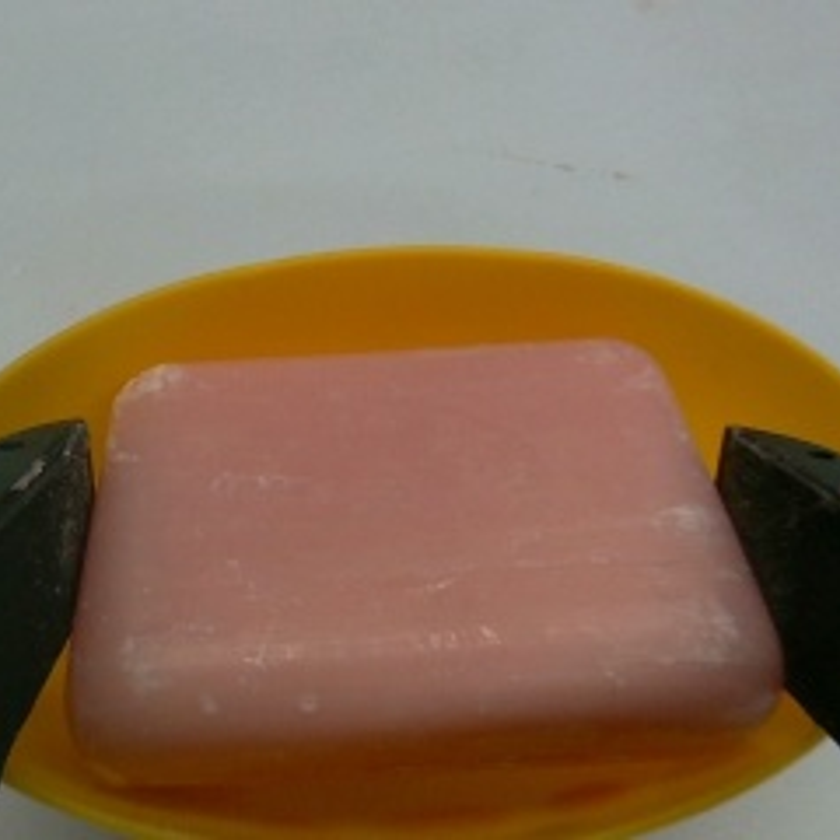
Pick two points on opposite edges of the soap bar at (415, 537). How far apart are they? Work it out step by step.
True size: about 4.2 cm
Opposite edges: (405, 350), (429, 762)
Size in pixels = sqrt((429 - 405)^2 + (762 - 350)^2) = 413 px
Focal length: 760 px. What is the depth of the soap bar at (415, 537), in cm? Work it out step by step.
Distance from the camera = focal length * true size / size in pixels = 760 * 4.2 / 413 = 7.7 cm
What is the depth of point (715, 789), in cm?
8.2
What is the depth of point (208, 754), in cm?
6.7
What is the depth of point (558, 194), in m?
0.19
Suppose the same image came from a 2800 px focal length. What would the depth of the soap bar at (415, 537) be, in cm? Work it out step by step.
Distance from the camera = focal length * true size / size in pixels = 2800 * 4.2 / 413 = 28.5 cm
